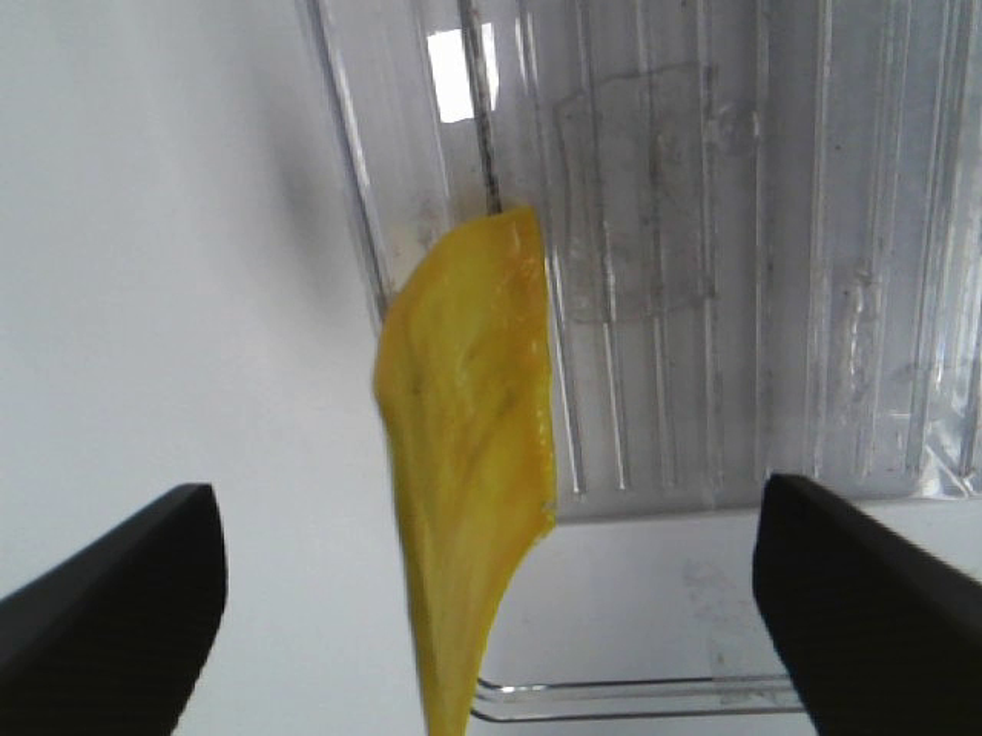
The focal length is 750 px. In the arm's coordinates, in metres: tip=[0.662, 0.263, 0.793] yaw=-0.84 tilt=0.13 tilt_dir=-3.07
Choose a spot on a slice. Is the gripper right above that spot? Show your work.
Slice: at (462, 368)
Going straight down, the gripper lands at: (501, 393)
Gap right in the image ≈ -0.008 m
Gap up in the image ≈ 0.010 m
Image right, in the arm's axes = (cos(yaw), sin(yaw)) = (cos(-0.84), sin(-0.84)) = (0.667, -0.745)
Image up, in the arm's axes = (-sin(yaw), cos(yaw)) = (0.745, 0.667)
Move = gap right · image right + gap up · image up = -0.008 · (0.667, -0.745) + 0.010 · (0.745, 0.667) = (0.002, 0.013) m
Goal = tip + move = (0.662, 0.263) + (0.002, 0.013) = (0.664, 0.276) m
Distance to move = √(0.002² + 0.013²) = 0.013 m
Lined up (within 0.02 m)? 0.013 < 0.02, so yes
